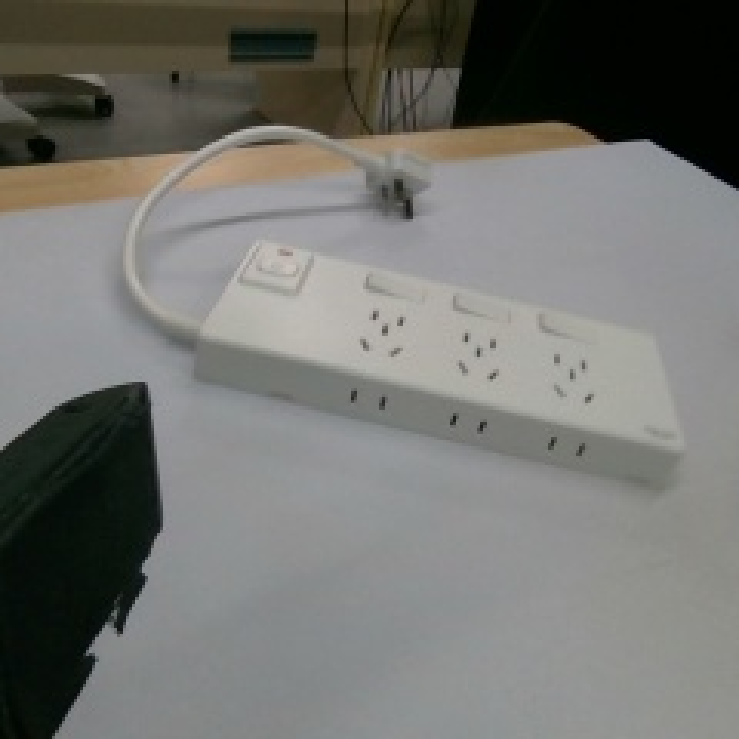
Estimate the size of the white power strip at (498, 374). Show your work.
True span ≈ 21.1 cm
Edges: (216, 306), (677, 417)
Span in pixels = √((677 − 216)² + (417 − 306)²) = 474 px
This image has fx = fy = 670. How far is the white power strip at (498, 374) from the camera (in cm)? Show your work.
Depth = focal length × true span ÷ span in pixels = 670 × 21.1 ÷ 474 = 29.8 cm
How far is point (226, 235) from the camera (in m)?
0.388
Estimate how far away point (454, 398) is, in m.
0.281
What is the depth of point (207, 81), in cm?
234.1
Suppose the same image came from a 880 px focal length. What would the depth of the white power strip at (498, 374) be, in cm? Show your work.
Depth = focal length × true span ÷ span in pixels = 880 × 21.1 ÷ 474 = 39.2 cm
